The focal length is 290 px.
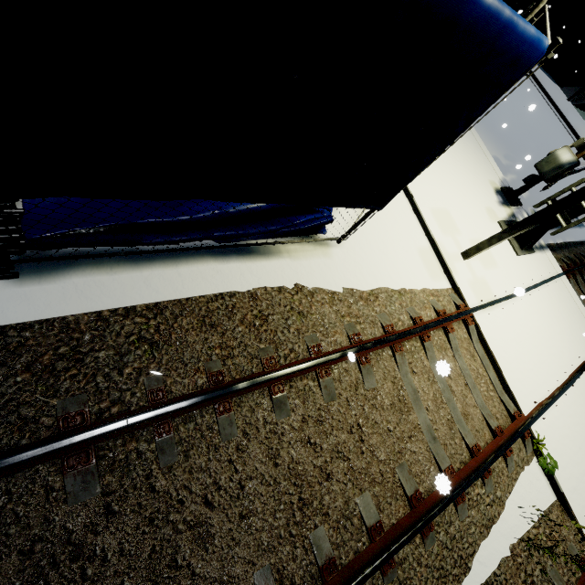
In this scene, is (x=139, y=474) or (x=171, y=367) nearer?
(x=139, y=474)

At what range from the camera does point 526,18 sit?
518 cm

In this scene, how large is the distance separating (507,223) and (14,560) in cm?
1056

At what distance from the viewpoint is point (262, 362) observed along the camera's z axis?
134 inches

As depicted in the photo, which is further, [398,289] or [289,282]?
[398,289]

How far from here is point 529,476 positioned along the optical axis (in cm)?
493

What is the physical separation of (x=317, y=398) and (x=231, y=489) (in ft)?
4.37

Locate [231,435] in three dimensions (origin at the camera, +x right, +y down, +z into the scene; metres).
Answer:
(-0.62, 1.47, 3.00)

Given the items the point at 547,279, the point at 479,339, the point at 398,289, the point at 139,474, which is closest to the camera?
the point at 139,474

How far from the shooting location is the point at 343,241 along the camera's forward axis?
508 centimetres

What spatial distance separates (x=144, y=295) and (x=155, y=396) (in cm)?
114

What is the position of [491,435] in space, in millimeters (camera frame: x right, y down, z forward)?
(3268, 2352, 4809)

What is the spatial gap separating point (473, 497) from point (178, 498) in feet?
13.2

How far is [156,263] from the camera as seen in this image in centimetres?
347

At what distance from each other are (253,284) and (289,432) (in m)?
1.87

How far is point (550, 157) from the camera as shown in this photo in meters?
7.70

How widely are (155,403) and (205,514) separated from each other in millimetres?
1090

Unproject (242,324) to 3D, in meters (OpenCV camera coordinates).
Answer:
(-0.61, 0.39, 3.58)

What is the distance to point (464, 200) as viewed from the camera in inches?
298

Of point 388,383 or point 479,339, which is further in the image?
point 479,339

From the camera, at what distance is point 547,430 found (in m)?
5.38

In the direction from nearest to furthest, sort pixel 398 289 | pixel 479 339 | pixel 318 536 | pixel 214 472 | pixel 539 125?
pixel 214 472
pixel 318 536
pixel 398 289
pixel 479 339
pixel 539 125

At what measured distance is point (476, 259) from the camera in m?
6.66
